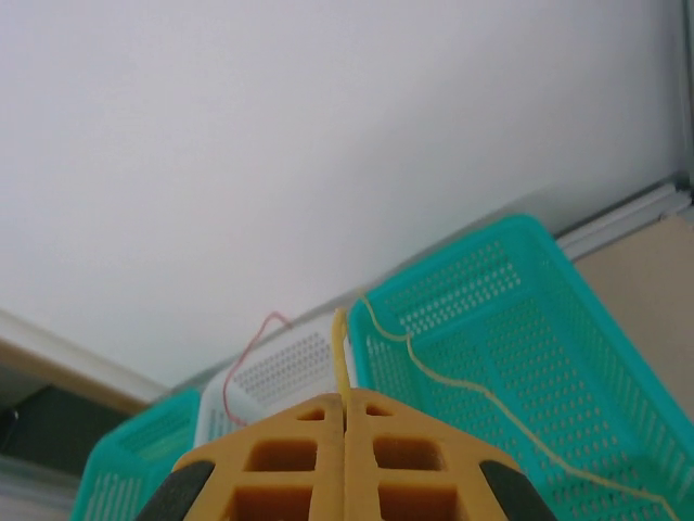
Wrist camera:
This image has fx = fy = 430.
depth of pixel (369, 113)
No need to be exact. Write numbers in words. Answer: forty-eight centimetres
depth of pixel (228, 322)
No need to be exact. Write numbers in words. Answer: sixty-nine centimetres
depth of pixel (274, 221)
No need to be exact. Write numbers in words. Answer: fifty-six centimetres
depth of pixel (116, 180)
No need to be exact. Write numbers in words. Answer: fifty centimetres
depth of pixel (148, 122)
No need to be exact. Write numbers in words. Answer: forty-six centimetres
